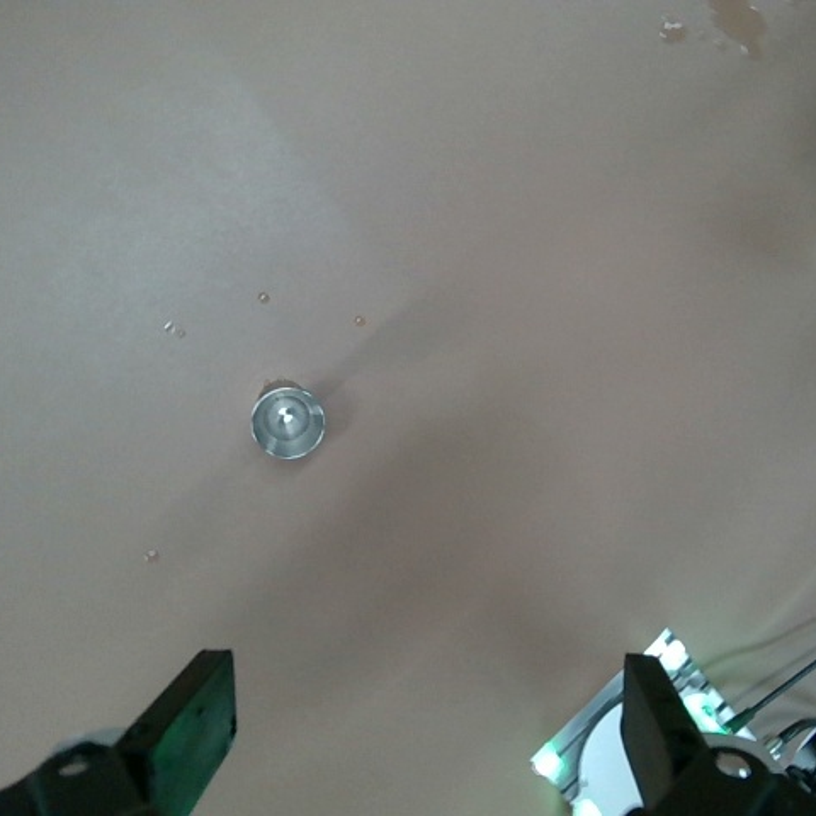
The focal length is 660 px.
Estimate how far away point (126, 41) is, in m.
0.480
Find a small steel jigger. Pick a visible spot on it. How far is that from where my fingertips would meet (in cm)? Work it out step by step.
Where the fingertips would meet: at (432, 663), depth ≈ 16.4 cm
Small steel jigger: at (289, 422), depth ≈ 44.1 cm
Forward = object depth − fingertip depth = 44.1 − 16.4 = 27.7 cm
Right of the fingertips ≈ -11.3 cm
Down from the fingertips ≈ -5.7 cm
Distance = √(forward² + right² + down²) = √(27.7² + (-11.3)² + (-5.7)²) = 30.5 cm
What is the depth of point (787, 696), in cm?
76.3
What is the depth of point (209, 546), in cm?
54.5
